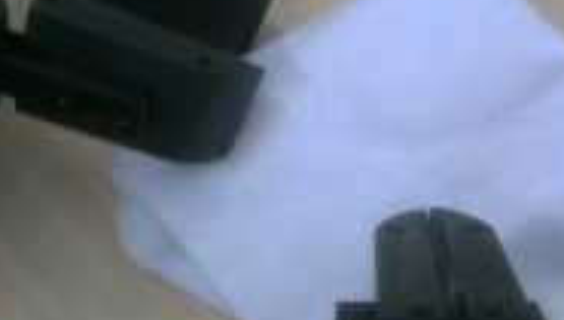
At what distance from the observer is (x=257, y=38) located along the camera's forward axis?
0.566 ft

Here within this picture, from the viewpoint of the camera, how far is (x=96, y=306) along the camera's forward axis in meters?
0.176

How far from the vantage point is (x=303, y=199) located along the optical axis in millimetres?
126

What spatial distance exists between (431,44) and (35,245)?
12.5 centimetres

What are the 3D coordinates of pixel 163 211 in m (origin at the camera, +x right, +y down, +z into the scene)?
(-0.026, 0.012, 0.154)

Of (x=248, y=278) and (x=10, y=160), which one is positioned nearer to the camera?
(x=248, y=278)

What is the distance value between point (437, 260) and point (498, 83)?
0.044m

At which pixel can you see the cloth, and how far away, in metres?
[440, 114], 0.114 metres

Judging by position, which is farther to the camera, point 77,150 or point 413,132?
point 77,150

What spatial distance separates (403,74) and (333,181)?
0.96 inches

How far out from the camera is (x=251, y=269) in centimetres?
12.8

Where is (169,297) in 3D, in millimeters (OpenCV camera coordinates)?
(-27, 34, 165)

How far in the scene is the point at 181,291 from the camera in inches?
6.46

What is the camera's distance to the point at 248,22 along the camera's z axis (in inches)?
6.21

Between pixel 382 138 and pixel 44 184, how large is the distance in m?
0.113

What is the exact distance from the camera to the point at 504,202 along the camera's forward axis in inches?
3.95

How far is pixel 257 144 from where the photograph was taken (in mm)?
146

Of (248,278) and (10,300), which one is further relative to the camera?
(10,300)
